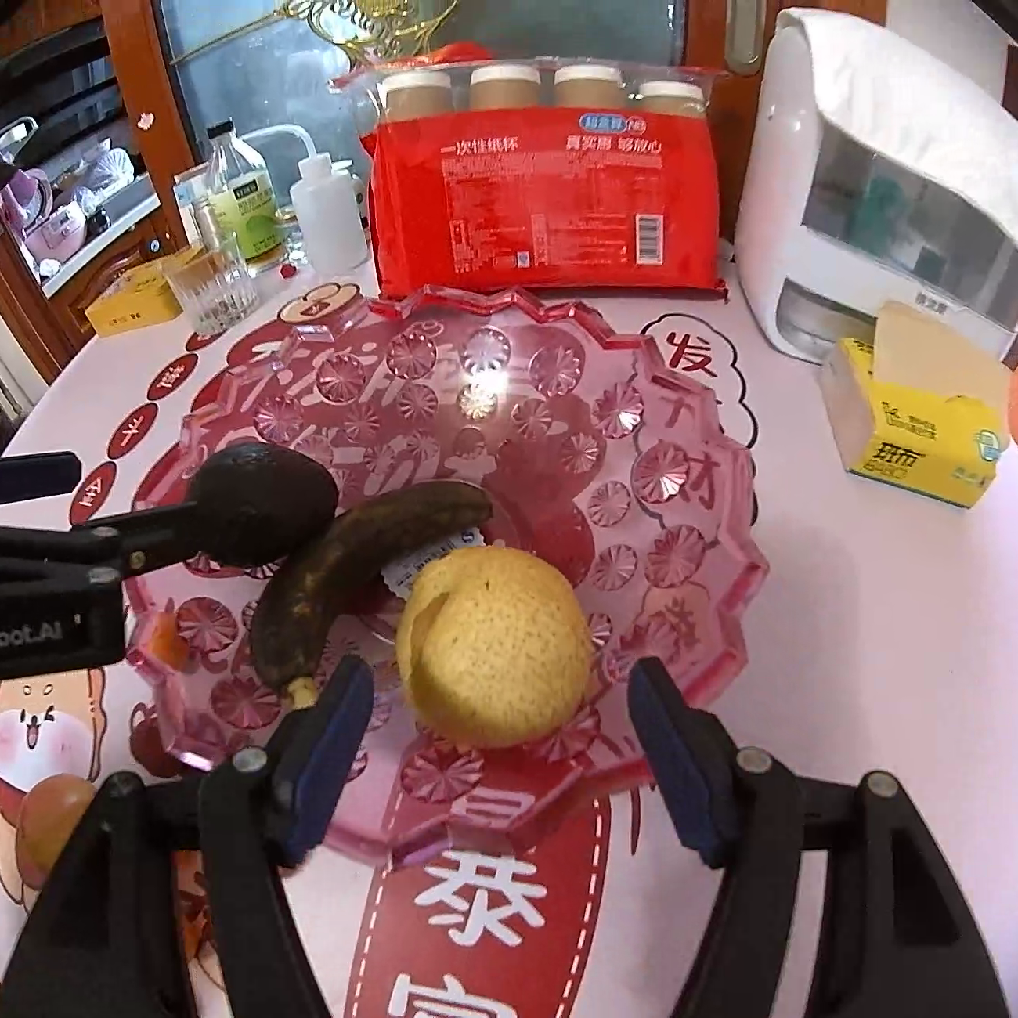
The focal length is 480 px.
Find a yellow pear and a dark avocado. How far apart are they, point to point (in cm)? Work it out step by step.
Yellow pear: at (499, 643), depth: about 12.8 cm
Dark avocado: at (264, 502), depth: about 17.9 cm
Gap in the image plane: about 10.6 cm
Depth gap = 17.9 - 12.8 = 5.1 cm
Total distance = sqrt(gap in the image plane^2 + depth gap^2) = sqrt(10.6^2 + 5.1^2) = 11.8 cm
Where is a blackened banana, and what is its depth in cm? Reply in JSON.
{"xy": [358, 557], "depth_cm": 20.5}
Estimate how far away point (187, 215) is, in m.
0.420
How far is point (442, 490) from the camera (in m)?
0.224
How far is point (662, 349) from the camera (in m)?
0.318
